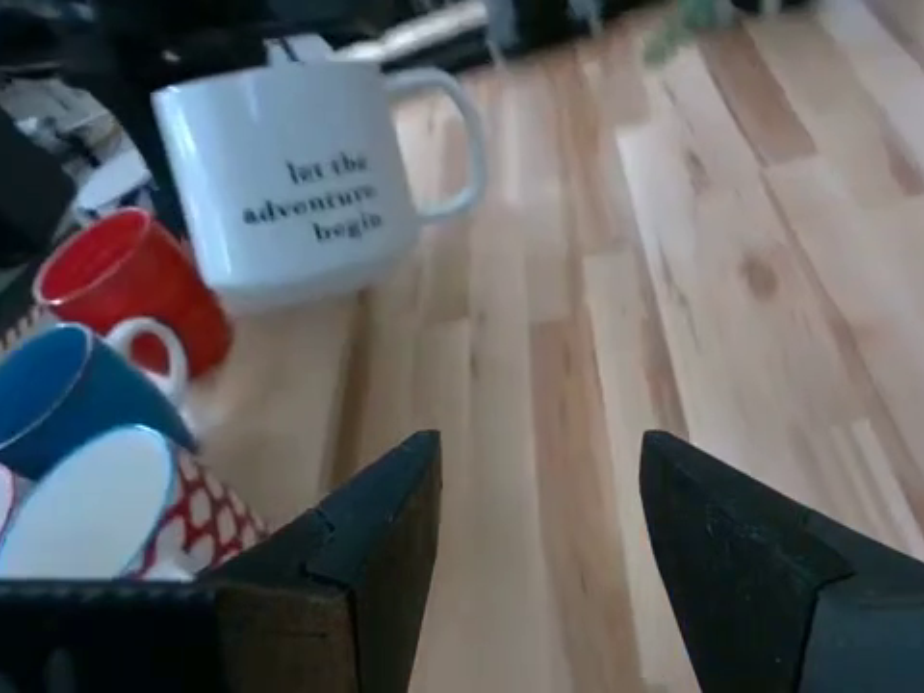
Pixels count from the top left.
If the wrist camera were rolled a half turn about its viewing axis before the shot, which side of the white mug at 282,143 would the red mug at 118,276 appear on, right or left?
Right.
If you crop this photo a little at a time from the top edge, which of the red mug at 118,276 or the white mug at 282,143 gets cut off first?
The white mug.
Starting at the red mug at 118,276 in the picture, which horizontal direction leads toward the white mug at 282,143, right or left?
Right.
